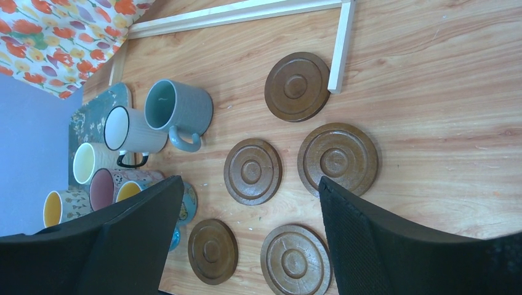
Prompt: Depth-wise, the coaster seen at x=296, y=85 or the white mug seen at x=129, y=136: which comes first? Answer in a sentence.
Response: Between the coaster seen at x=296, y=85 and the white mug seen at x=129, y=136, the one more in the foreground is the coaster.

Prompt: Guess how far the pink cup seen at x=109, y=178 is from the lens. [cm] Answer in a sentence.
Response: By my estimate, the pink cup seen at x=109, y=178 is 47.3 centimeters from the camera.

Prompt: how wide would u say the grey-blue cup seen at x=178, y=102 is
[cm] Answer in a sentence.
Response: From the image, the width of the grey-blue cup seen at x=178, y=102 is estimated at 12.5 centimeters.

Prompt: How far back from the lens is the grey-blue cup seen at x=178, y=102? [cm] Answer in a sentence.
Response: The depth of the grey-blue cup seen at x=178, y=102 is 44.4 centimeters.

